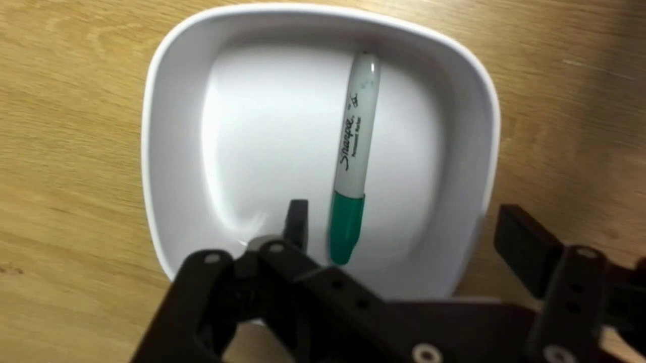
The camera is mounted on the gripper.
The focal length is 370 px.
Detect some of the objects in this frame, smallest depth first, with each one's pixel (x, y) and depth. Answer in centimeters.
1. white square bowl: [243, 105]; 24.0 cm
2. green sharpie marker: [348, 196]; 24.8 cm

